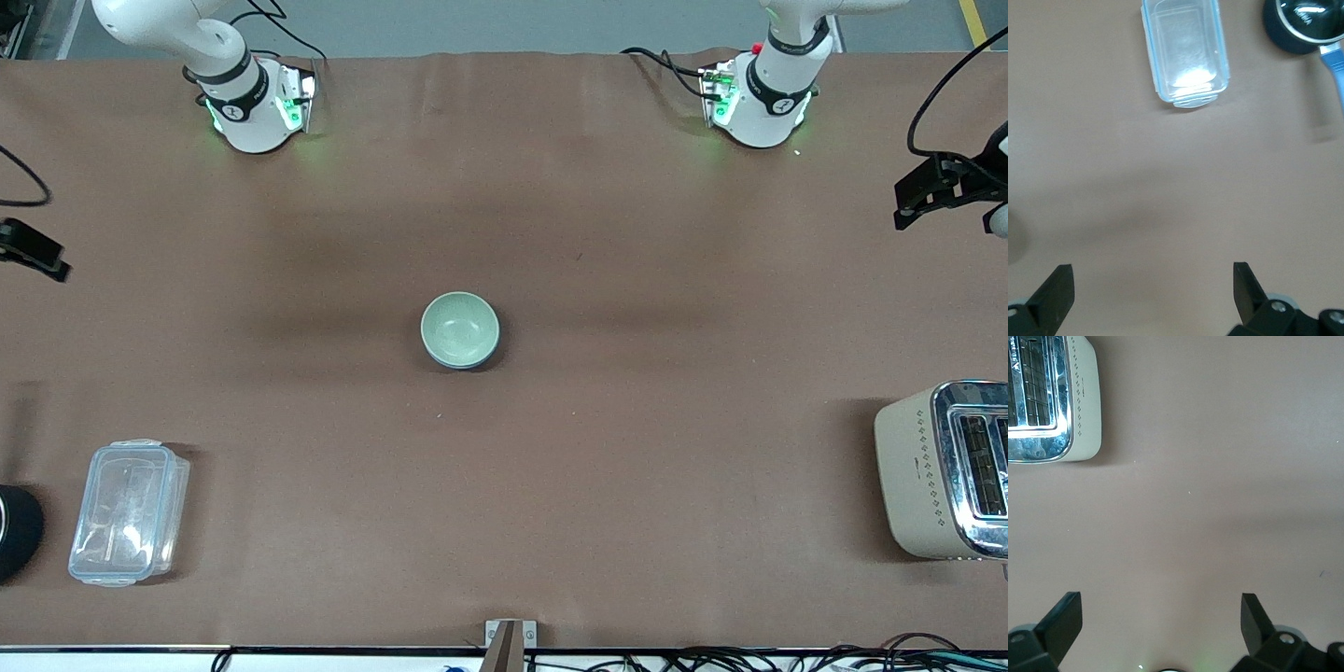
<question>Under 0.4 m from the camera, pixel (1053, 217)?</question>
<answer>No</answer>
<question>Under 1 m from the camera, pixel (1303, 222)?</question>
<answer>Yes</answer>
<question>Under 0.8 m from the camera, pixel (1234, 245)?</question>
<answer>Yes</answer>
